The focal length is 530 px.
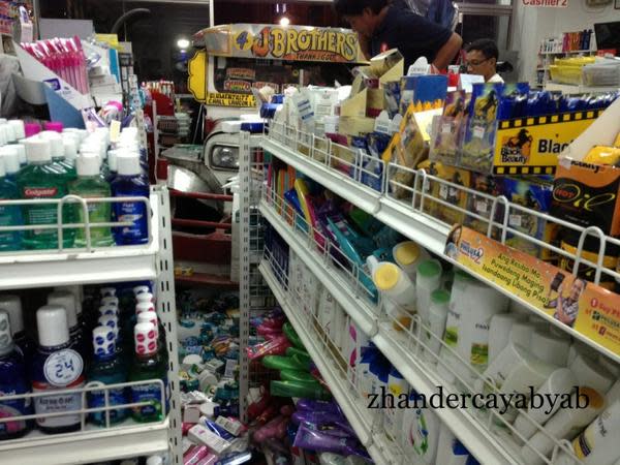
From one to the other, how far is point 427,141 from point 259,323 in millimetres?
1718

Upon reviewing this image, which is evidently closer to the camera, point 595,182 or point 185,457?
point 595,182

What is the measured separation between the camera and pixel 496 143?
89cm

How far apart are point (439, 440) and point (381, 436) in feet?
0.86

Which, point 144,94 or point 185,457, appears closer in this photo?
point 185,457

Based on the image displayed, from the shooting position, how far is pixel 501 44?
325 inches

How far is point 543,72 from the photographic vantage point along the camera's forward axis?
7621 millimetres

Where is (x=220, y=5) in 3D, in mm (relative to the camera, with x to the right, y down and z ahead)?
(-1229, -3119, 7273)

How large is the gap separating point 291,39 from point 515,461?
15.8 feet

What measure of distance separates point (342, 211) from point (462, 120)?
83 cm

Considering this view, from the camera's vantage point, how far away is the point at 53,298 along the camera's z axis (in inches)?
41.1

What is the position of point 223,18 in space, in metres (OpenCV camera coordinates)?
(-1.19, -2.97, 7.32)

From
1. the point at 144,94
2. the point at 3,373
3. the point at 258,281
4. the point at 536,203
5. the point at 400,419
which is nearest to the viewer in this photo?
the point at 536,203

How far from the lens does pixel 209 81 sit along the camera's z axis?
199 inches

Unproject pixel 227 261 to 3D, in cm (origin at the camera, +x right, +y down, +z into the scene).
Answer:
(-56, 20, 359)

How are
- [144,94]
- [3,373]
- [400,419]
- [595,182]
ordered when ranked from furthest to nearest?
[144,94] → [400,419] → [3,373] → [595,182]

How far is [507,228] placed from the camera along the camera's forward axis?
795 mm

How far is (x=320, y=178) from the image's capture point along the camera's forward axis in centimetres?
165

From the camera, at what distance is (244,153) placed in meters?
2.51

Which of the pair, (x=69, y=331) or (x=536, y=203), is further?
(x=69, y=331)

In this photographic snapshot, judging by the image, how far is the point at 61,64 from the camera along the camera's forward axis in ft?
6.68

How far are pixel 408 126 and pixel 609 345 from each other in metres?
0.72

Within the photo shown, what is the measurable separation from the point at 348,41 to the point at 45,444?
4812mm
